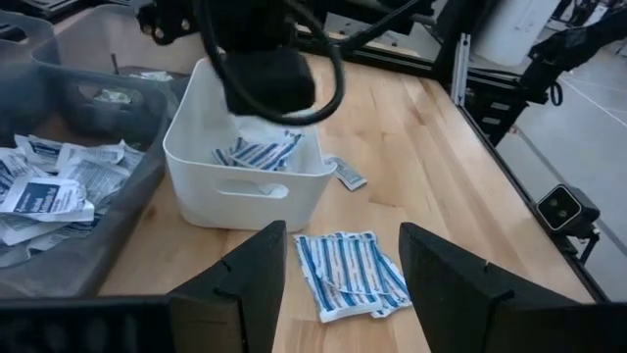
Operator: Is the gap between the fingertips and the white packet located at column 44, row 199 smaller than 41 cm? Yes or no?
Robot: Yes
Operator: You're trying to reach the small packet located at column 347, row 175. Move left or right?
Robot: My answer: right.
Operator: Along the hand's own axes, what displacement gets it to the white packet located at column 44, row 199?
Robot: Move 8.0 in left, 1.3 in down and 4.2 in forward.
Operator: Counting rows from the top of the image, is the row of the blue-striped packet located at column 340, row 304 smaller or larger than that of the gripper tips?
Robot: The row number is larger for the blue-striped packet located at column 340, row 304.
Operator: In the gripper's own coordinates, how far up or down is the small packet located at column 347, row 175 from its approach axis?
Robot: The up/down offset of the small packet located at column 347, row 175 from the tool axis, in the gripper's own frame, is 2.8 in down.
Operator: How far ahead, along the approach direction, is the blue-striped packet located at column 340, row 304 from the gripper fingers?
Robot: Still 4.3 in.
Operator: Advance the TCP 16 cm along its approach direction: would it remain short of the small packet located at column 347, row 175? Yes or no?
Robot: Yes
